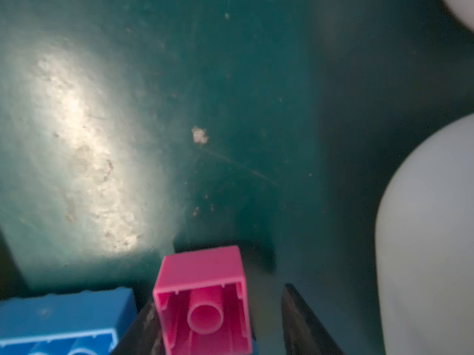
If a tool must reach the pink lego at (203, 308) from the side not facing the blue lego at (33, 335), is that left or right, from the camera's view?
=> Right
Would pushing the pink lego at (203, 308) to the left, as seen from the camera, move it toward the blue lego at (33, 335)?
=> Yes
